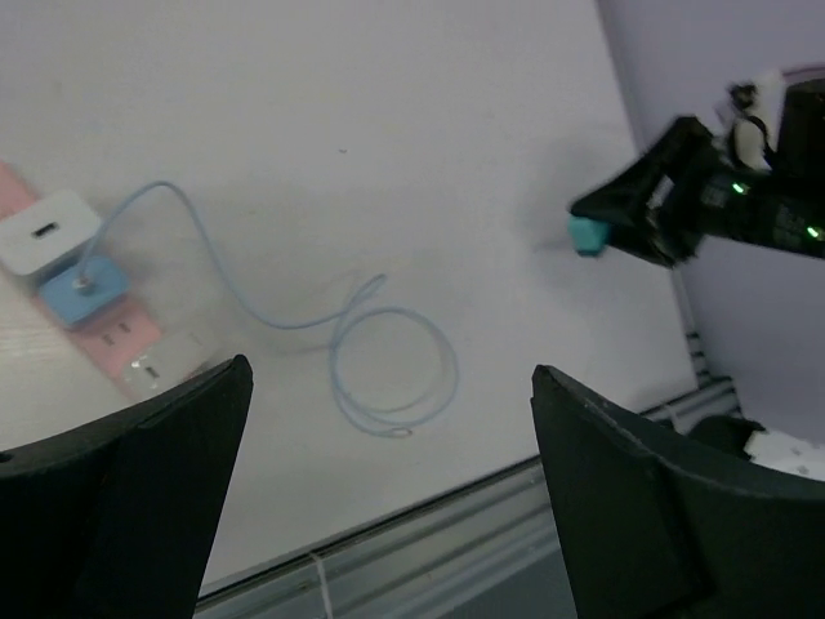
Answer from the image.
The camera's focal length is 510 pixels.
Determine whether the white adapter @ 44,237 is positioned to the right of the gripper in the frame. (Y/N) N
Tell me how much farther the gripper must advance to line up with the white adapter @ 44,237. 127 millimeters
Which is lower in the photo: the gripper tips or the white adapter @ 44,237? the gripper tips
